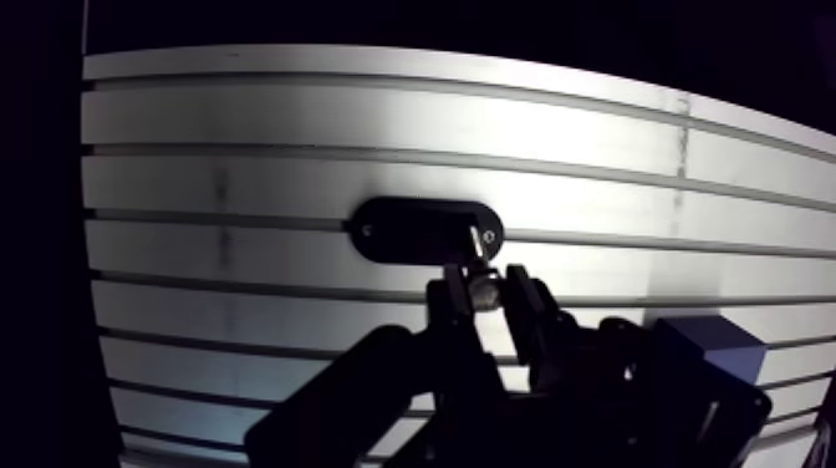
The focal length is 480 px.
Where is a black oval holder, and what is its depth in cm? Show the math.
Pixel: (407, 232)
Opposite edges: (344, 228), (502, 236)
Size in the image = sqrt((502 - 344)**2 + (236 - 228)**2) = 158 px
Real size ~ 10.7 cm
Distance from the camera = focal length * real size / size in the image = 480 * 10.7 / 158 = 32.5 cm
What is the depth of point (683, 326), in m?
0.331
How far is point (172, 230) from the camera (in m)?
0.321
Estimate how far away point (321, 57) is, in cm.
29.9
